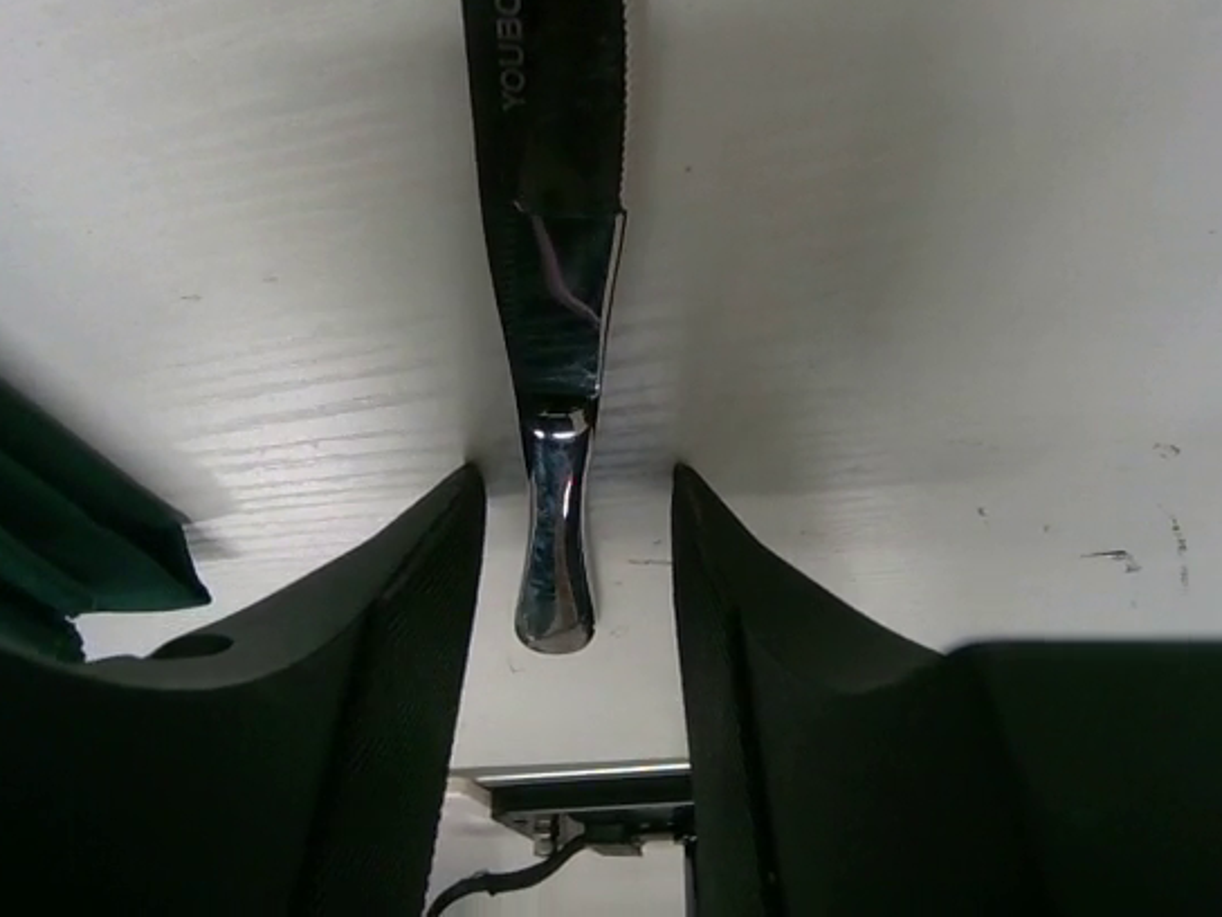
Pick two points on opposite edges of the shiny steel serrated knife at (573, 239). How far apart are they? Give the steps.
Physical span ≈ 1.5 cm
Edges: (489, 247), (621, 236)
Apparent span = √((621 - 489)² + (247 - 236)²) = 132 px
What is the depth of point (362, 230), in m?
0.102
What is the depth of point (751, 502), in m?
0.153
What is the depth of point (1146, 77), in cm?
8.6
